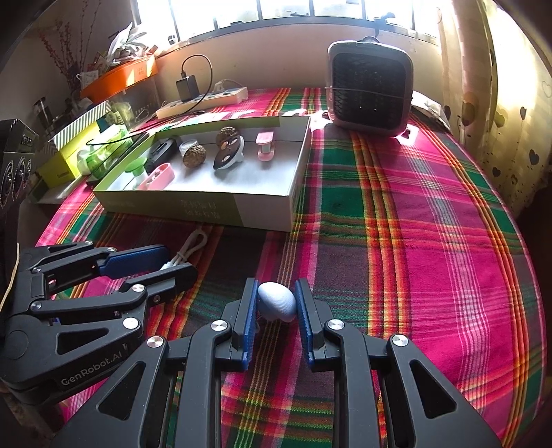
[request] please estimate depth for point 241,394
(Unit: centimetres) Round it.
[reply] 9
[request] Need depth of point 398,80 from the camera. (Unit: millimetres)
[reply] 172
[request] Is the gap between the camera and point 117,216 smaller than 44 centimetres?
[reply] Yep
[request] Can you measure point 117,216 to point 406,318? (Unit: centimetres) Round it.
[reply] 29
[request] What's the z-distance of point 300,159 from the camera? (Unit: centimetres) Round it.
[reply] 16
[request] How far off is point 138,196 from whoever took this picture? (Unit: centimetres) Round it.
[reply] 17
